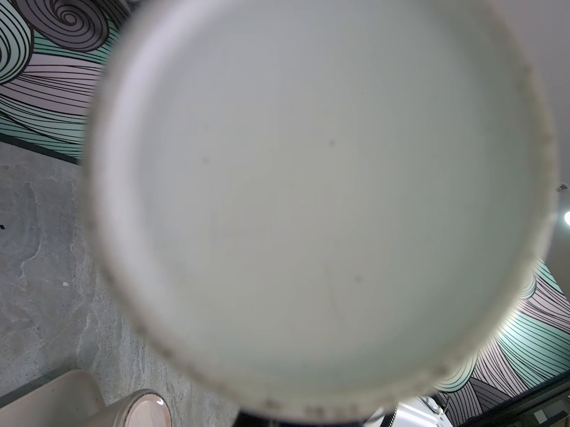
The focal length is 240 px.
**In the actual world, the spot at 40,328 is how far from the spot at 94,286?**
around 0.11m

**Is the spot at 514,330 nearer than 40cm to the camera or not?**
no

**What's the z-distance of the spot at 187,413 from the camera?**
around 0.49m

